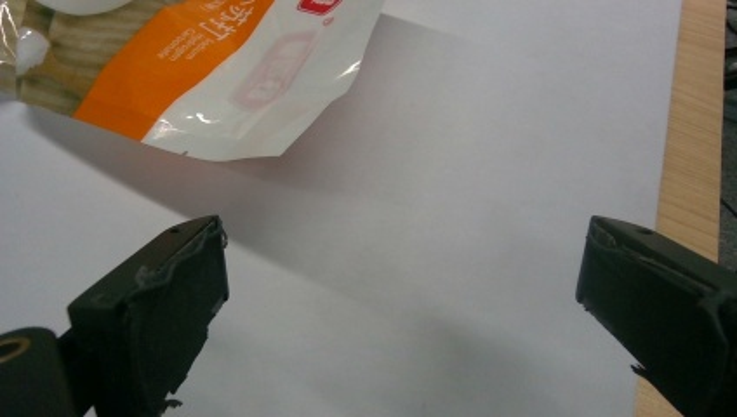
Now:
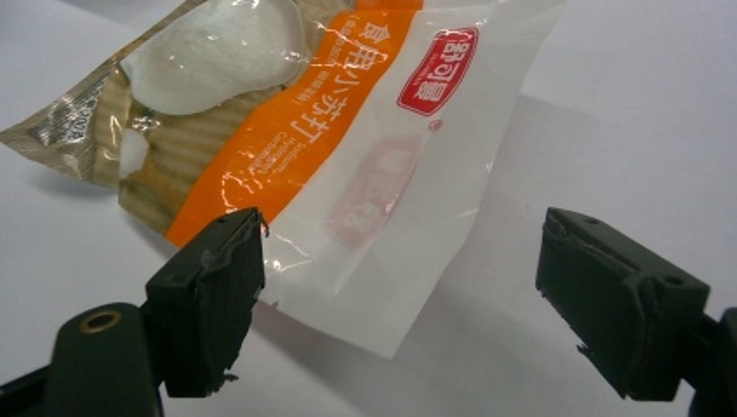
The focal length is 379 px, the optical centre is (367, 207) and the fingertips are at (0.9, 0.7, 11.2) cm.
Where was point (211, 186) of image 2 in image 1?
[120, 72]
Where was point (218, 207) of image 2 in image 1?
[128, 89]
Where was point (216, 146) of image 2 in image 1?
[123, 39]
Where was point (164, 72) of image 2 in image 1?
out of view
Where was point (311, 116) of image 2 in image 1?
[219, 21]
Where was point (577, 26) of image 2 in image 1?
out of view
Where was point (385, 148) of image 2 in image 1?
[285, 41]
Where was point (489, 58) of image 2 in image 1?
out of view
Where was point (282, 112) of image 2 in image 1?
[191, 14]
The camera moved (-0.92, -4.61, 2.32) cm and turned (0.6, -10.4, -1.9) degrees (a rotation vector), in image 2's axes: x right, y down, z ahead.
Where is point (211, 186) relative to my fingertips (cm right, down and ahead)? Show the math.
In image 1: (120, 72)
Lens distortion: small
Without the rotation = (120, 72) rotated by (-0.6, 10.4, 1.9) degrees = (213, 82)
Shift in y = 82 − 186 = -104 px
Pixels from centre = 82 − 207 = -125 px
Depth = (focal length × move down − pixels from centre × move ahead) / shift = (379 × (-4.61) − (-125) × 2.32) / (-104) = (-1747.19 − (-290)) / (-104) = -1457.19 / (-104) = 14.0 cm
Right of the camera = (x − centre x) × depth / focal length = (211 − 367) × 14.0 / 379 = -5.8 cm
Down from the camera = (y − centre y) × depth / focal length = (186 − 207) × 14.0 / 379 = -0.8 cm
From the fingertips = (right, down, depth) − fingertips = (-5.8, -0.8, 14.0) − (0.9, 0.7, 11.2) = (-6.7, -1.5, 2.8) cm
Between the fingers? no
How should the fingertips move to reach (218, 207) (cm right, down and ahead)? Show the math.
In image 1: (128, 89)
Lens distortion: small
Without the rotation = (128, 89) rotated by (-0.6, 10.4, 1.9) degrees = (219, 97)
Shift in y = 97 − 207 = -110 px
Pixels from centre = 97 − 207 = -110 px
Depth = (focal length × move down − pixels from centre × move ahead) / shift = (379 × (-4.61) − (-110) × 2.32) / (-110) = (-1747.19 − (-255.2)) / (-110) = -1491.99 / (-110) = 13.6 cm
Right of the camera = (x − centre x) × depth / focal length = (218 − 367) × 13.6 / 379 = -5.3 cm
Down from the camera = (y − centre y) × depth / focal length = (207 − 207) × 13.6 / 379 = 0.0 cm
From the fingertips = (right, down, depth) − fingertips = (-5.3, 0.0, 13.6) − (0.9, 0.7, 11.2) = (-6.2, -0.7, 2.4) cm
Between the fingers? no
